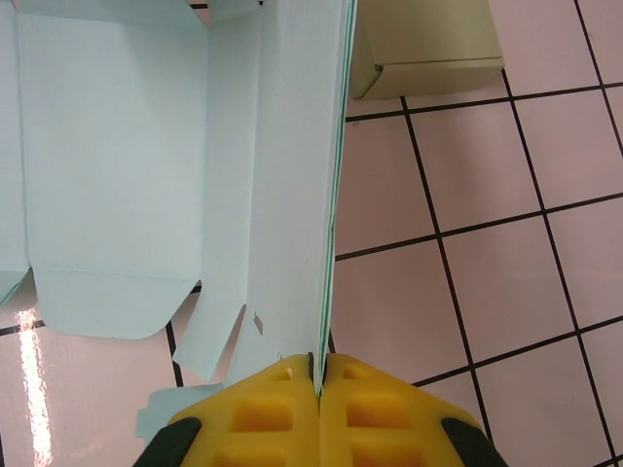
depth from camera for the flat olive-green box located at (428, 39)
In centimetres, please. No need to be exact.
27 cm
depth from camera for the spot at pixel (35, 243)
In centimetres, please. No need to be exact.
22 cm
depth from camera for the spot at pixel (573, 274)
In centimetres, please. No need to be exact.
31 cm
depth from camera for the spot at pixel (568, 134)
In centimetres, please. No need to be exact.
33 cm
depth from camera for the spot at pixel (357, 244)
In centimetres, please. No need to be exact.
28 cm
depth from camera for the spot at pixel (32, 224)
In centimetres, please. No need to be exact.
22 cm
